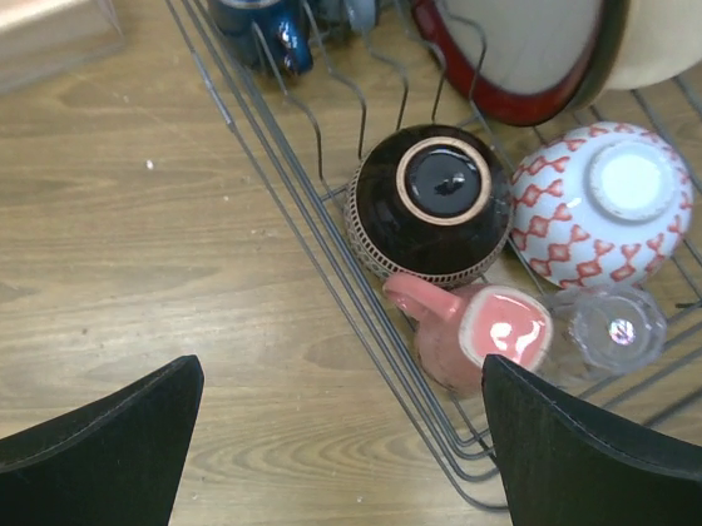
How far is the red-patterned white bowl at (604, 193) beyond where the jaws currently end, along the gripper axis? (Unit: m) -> 0.148 m or so.
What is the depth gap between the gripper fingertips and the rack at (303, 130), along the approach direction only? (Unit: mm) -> Roughly 259 mm ahead of the tips.
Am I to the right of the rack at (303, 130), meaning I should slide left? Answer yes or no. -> Yes
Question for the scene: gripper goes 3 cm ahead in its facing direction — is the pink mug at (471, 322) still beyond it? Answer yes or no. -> Yes
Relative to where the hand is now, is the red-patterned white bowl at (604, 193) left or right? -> That's right.
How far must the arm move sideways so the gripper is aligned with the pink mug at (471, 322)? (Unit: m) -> Around 0.061 m right.
